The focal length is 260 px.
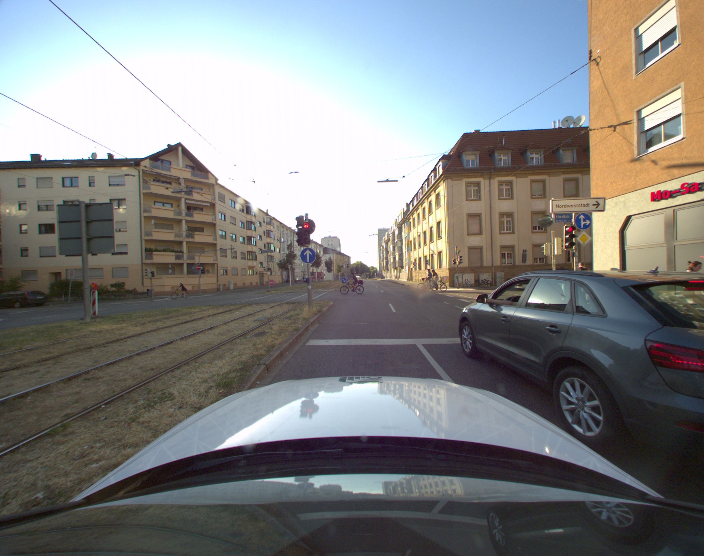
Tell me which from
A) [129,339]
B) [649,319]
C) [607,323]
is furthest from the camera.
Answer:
[129,339]

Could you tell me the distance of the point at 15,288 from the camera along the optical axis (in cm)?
2919

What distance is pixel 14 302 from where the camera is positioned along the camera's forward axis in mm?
23202

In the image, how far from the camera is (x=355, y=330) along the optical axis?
7.26 meters

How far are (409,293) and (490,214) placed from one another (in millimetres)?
13803

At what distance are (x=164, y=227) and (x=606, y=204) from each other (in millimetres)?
42033

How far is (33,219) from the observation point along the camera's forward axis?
31952 millimetres

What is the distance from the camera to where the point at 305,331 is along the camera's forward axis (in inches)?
279

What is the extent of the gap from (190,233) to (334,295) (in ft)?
83.1

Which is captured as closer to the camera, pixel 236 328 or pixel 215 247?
pixel 236 328

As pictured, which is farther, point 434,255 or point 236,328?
point 434,255

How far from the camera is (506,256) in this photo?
27265 millimetres

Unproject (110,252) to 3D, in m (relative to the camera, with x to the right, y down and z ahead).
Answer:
(-8.95, -0.88, 9.55)

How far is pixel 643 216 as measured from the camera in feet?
29.4

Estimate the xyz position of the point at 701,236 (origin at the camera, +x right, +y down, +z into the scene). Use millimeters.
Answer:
(9731, -1124, 7445)

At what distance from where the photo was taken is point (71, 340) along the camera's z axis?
6672 mm

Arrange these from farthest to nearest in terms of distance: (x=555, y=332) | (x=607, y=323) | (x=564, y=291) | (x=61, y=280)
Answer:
(x=61, y=280) > (x=564, y=291) > (x=555, y=332) > (x=607, y=323)

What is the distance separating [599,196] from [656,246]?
113 inches

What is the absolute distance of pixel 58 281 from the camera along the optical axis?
2933 cm

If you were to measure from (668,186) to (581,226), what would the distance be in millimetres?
2296

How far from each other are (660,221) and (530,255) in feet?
66.4

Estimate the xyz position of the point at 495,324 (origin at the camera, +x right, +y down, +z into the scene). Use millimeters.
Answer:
(2039, 693, 3882)

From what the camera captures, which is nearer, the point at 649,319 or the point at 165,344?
the point at 649,319
